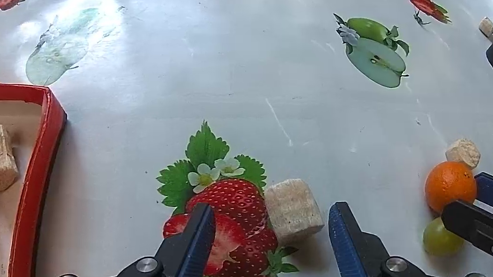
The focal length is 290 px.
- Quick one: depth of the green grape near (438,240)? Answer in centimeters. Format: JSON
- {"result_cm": 14}
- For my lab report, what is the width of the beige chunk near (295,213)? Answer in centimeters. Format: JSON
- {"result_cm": 2}
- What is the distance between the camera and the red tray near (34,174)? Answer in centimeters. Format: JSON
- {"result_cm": 11}
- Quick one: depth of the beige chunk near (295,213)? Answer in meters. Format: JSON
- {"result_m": 0.13}
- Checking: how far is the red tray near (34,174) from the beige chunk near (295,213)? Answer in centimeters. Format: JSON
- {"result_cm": 13}
